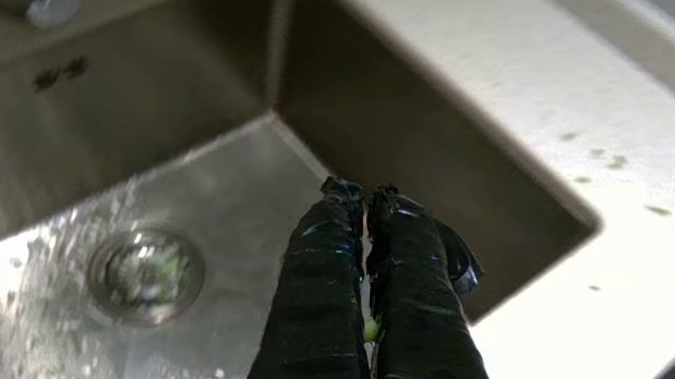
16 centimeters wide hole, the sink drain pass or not yes
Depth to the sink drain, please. about 73.1 centimeters
